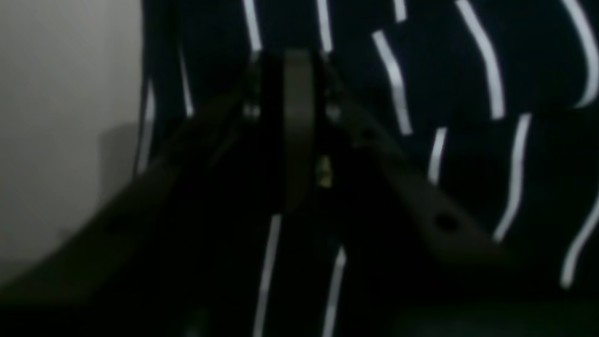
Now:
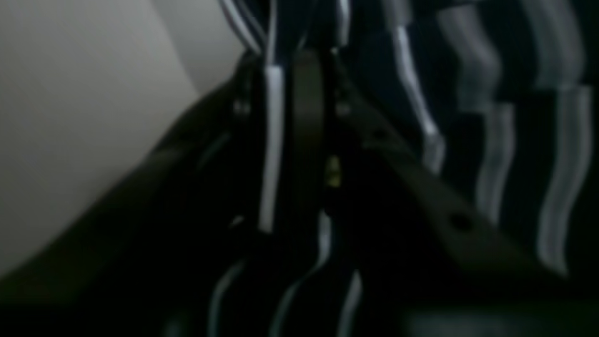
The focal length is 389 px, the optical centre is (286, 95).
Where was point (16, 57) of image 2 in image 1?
out of view
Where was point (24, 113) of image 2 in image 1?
out of view
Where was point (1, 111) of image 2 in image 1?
out of view
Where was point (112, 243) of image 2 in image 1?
on the gripper
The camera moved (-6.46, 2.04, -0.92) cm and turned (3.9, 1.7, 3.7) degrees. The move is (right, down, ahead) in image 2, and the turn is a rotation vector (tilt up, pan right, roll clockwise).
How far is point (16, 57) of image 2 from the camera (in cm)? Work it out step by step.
Same point in image 1: out of view, so can't triangulate
Depth ≈ 17.6 cm
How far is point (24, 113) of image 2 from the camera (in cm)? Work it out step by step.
Same point in image 1: out of view, so can't triangulate
Depth ≈ 17.7 cm
